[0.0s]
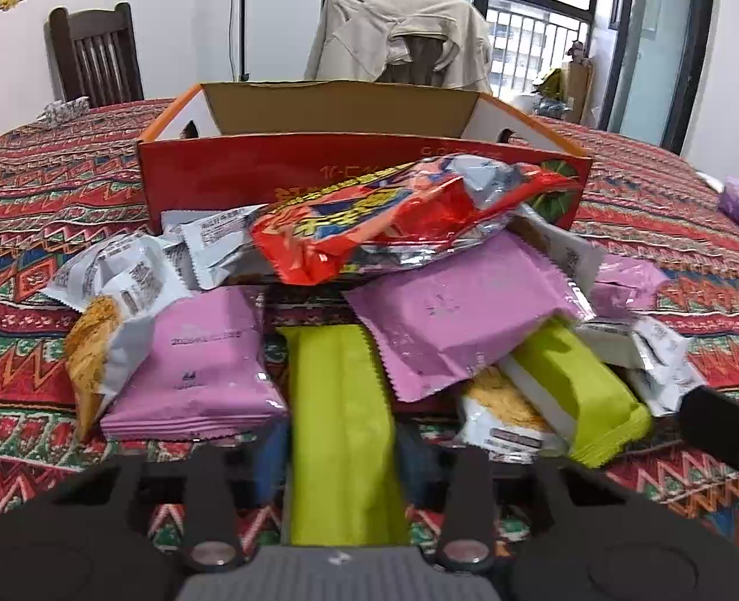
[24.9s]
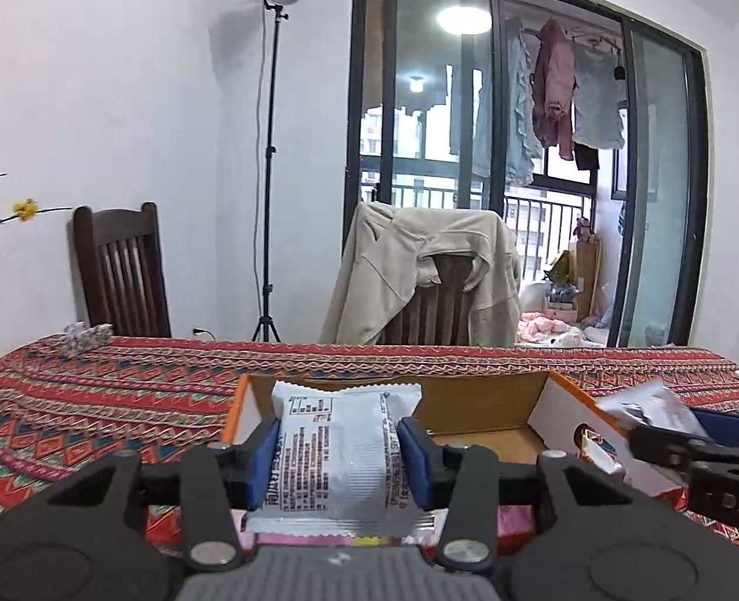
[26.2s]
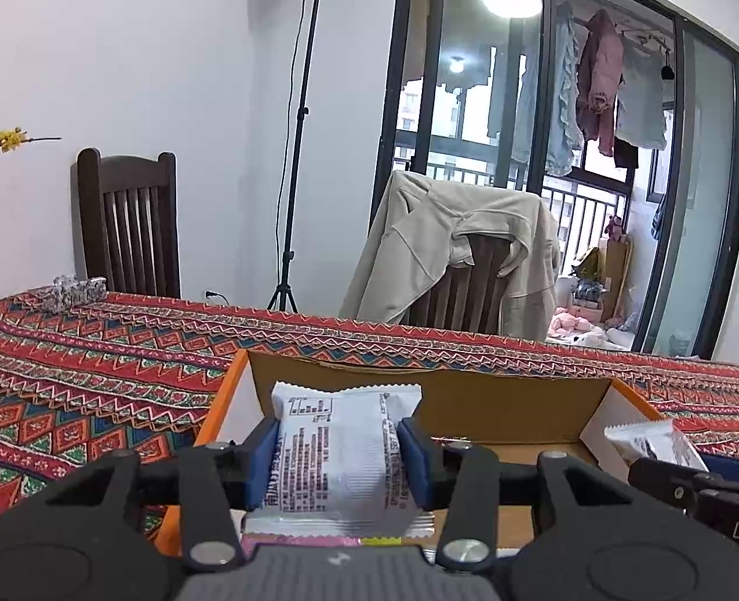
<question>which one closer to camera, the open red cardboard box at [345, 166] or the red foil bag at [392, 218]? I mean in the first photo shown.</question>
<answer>the red foil bag</answer>
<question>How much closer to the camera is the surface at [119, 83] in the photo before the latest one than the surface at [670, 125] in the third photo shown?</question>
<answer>155.1 cm</answer>
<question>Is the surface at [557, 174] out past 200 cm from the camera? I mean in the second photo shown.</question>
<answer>yep</answer>
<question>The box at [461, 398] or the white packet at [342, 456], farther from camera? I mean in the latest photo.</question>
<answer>the box</answer>
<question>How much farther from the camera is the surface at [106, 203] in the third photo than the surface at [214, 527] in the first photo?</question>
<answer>64.7 cm</answer>
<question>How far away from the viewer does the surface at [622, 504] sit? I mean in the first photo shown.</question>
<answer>6.7 cm</answer>
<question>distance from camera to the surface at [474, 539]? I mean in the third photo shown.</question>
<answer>6.2 cm</answer>
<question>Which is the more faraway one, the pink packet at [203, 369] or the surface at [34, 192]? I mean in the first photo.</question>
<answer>the surface at [34, 192]</answer>
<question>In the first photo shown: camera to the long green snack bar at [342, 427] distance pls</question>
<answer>14.0 cm</answer>
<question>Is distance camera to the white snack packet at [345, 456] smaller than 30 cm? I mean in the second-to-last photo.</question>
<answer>yep</answer>
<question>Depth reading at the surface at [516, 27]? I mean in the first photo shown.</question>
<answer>320.7 cm</answer>
